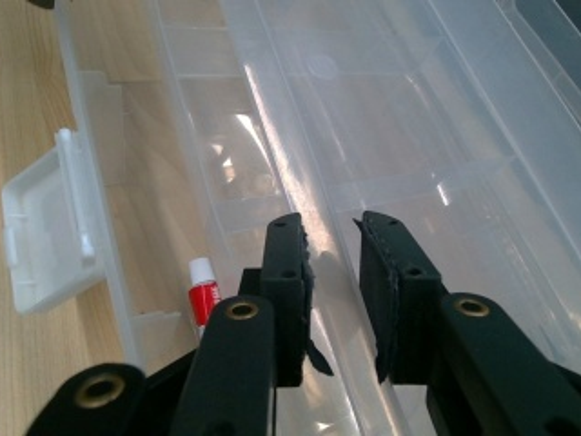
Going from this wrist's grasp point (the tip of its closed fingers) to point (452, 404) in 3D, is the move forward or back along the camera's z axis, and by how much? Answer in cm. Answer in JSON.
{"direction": "back", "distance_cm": 4.7}

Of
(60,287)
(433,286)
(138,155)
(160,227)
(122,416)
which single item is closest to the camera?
(122,416)

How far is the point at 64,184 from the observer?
0.167 meters

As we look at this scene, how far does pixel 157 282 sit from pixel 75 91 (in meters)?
0.122

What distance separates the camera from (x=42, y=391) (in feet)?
0.681

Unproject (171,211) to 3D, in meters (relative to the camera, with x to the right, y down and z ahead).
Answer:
(-0.083, -0.005, 0.277)

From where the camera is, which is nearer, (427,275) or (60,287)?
(427,275)

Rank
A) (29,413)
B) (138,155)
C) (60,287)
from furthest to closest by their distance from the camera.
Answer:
(138,155) → (29,413) → (60,287)

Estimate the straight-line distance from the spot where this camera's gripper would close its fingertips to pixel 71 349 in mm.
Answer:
184

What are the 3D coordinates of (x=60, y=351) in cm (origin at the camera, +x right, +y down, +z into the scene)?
(-12.7, 7.4, 21.8)

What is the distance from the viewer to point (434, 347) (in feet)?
0.238

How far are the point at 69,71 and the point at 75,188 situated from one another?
64mm

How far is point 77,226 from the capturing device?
0.158 metres

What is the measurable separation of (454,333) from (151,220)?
0.789ft

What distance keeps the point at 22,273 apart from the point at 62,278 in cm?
2.8

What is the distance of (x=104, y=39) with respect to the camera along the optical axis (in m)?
0.332

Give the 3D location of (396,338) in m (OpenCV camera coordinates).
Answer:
(0.021, 0.024, 0.077)

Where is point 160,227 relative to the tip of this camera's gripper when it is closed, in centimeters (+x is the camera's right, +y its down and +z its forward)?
(-9.9, -0.2, 15.7)

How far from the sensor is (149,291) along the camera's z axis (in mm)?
247

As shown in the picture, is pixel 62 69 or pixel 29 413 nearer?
pixel 29 413

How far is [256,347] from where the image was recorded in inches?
2.46

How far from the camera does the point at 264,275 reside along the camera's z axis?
0.081 metres

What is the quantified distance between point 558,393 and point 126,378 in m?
0.061

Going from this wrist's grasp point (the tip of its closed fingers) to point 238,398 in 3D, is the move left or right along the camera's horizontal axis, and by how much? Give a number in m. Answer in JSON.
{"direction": "left", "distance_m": 0.018}

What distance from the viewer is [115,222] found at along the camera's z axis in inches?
10.29

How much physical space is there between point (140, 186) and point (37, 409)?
145 millimetres

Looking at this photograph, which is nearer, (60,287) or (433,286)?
(433,286)
